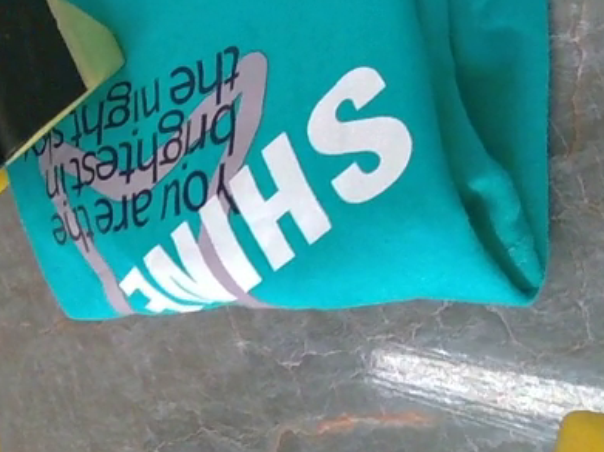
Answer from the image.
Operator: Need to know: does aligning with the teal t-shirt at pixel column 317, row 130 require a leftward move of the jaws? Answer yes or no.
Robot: No
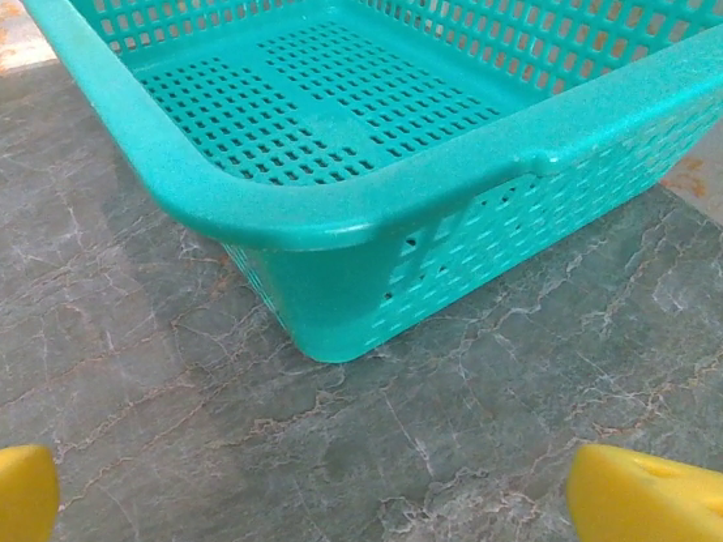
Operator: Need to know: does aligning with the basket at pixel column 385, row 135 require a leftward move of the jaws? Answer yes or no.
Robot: No
